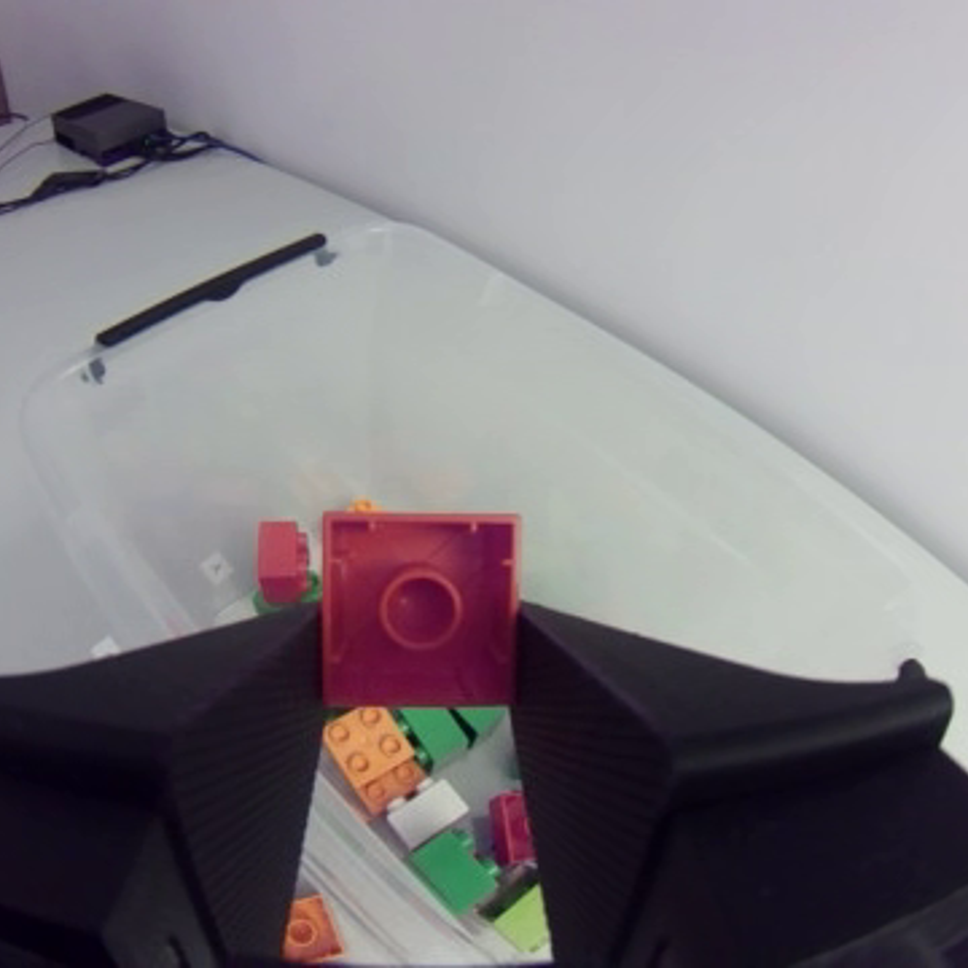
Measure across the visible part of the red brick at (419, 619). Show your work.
True size ~ 3.3 cm
Endpoints: (419, 512), (419, 705)
Size in pixels = 705 - 512 = 193 px
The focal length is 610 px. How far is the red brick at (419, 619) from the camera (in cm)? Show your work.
Depth = focal length * true size / size in pixels = 610 * 3.3 / 193 = 10.4 cm
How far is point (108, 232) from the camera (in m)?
0.598
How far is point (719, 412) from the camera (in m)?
0.466
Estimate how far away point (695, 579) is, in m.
0.230
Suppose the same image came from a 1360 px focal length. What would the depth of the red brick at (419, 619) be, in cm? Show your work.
Depth = focal length * true size / size in pixels = 1360 * 3.3 / 193 = 23.3 cm
